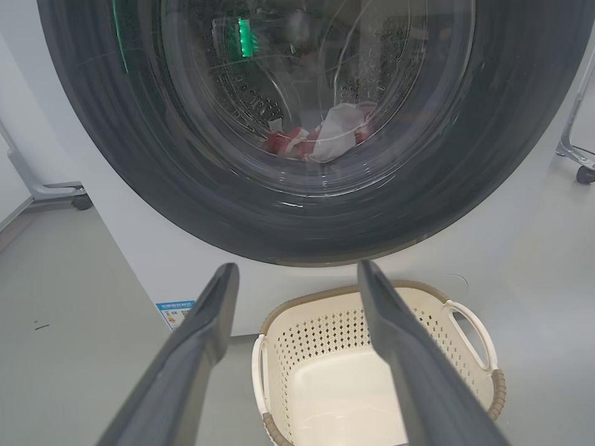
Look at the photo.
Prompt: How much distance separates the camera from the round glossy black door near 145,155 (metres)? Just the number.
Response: 0.308

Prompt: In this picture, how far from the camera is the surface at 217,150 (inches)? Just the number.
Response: 13.8

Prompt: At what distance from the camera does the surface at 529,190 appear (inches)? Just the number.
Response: 15.4

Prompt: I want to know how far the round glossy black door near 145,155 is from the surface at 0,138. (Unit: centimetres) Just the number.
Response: 101.6

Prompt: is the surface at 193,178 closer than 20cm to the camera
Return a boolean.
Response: false

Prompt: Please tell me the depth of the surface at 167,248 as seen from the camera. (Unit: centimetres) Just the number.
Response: 40.7

